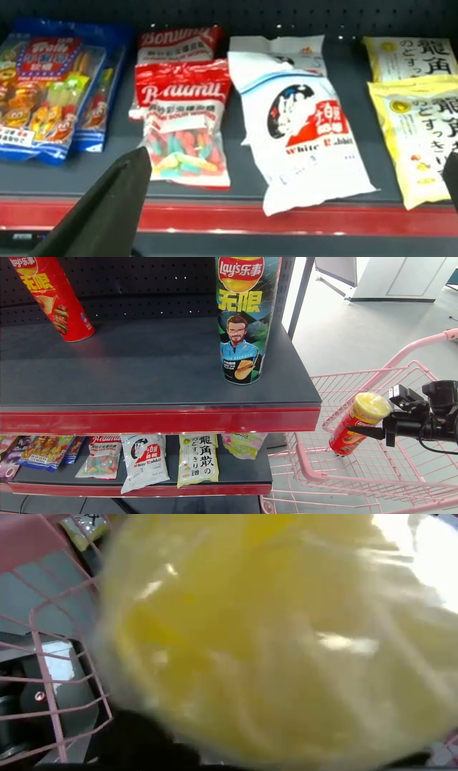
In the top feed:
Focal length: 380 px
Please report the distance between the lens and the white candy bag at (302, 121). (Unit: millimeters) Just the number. 450
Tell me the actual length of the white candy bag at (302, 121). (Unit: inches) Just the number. 7.0
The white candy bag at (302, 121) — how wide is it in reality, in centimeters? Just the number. 11.6
